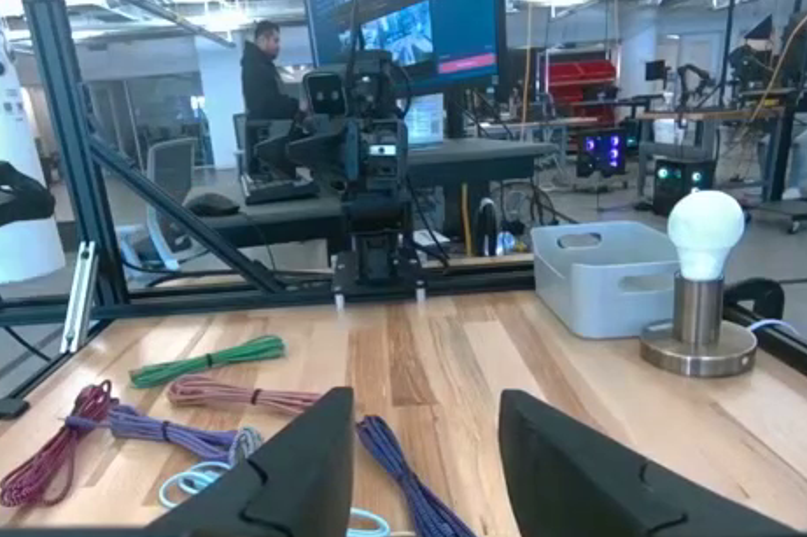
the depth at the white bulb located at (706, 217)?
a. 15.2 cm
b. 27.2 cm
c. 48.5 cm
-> c
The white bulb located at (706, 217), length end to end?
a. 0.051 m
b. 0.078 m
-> b
